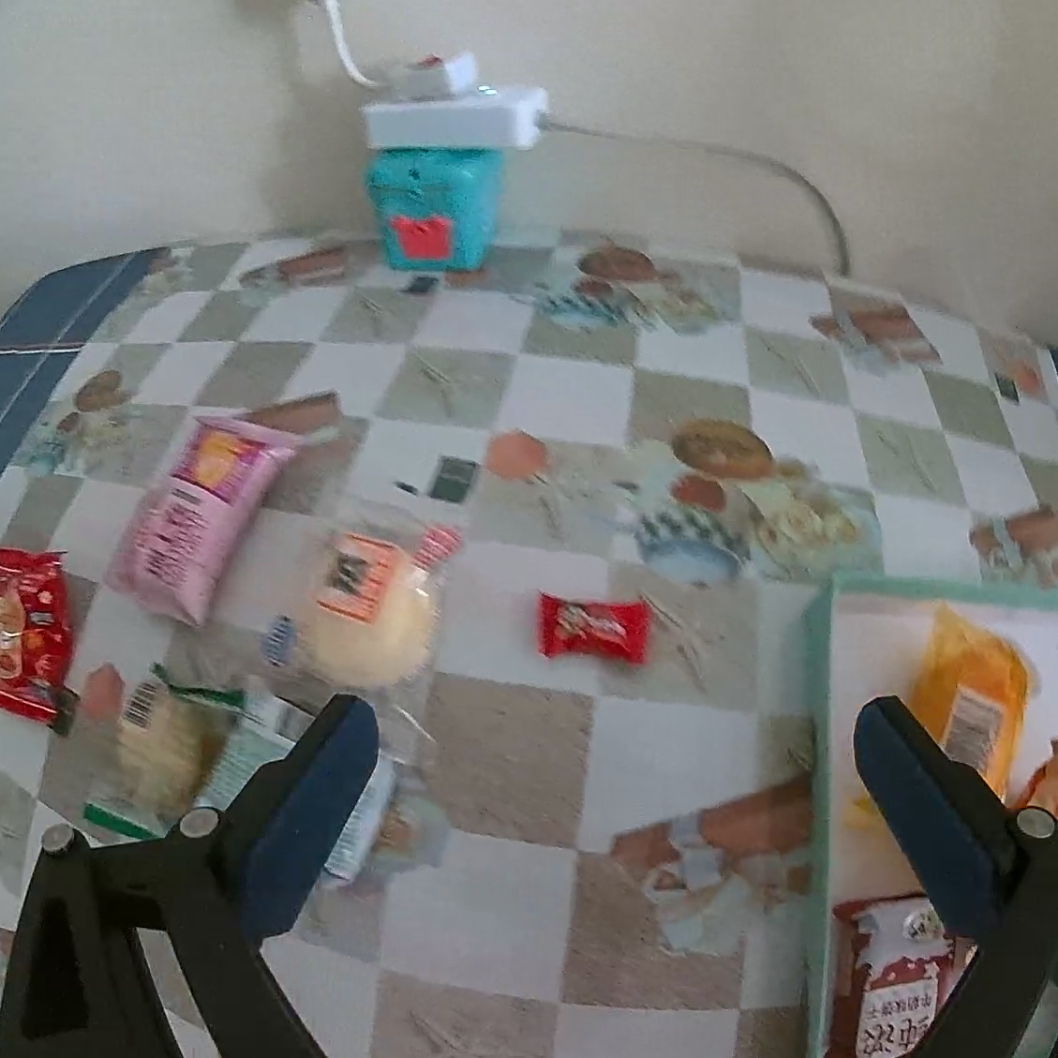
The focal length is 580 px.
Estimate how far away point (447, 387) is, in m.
0.30
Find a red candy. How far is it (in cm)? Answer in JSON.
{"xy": [612, 631], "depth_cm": 21.9}
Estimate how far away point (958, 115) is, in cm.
26.7
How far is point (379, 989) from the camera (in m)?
0.15
